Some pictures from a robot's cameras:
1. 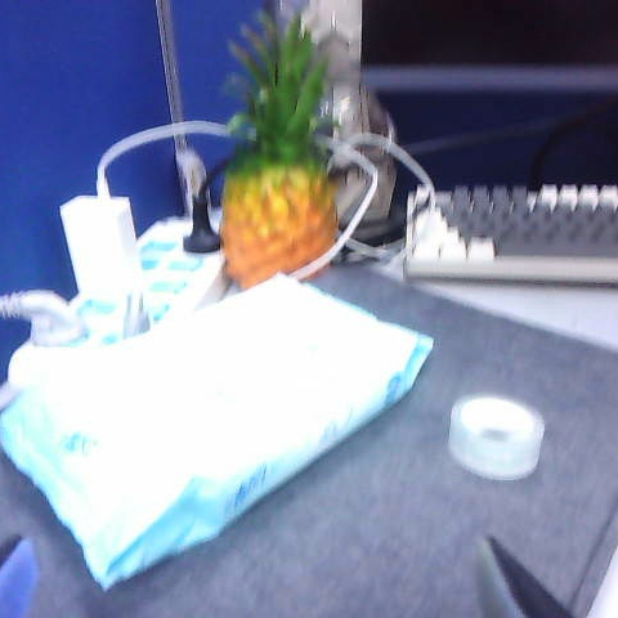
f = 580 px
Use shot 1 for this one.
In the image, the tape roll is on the right.
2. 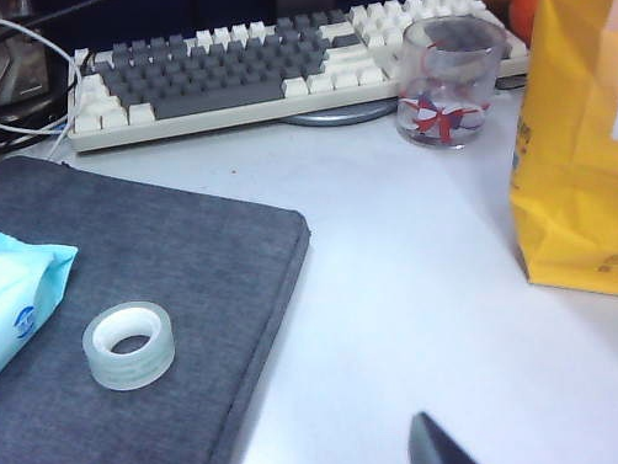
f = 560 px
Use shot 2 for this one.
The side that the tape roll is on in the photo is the left.
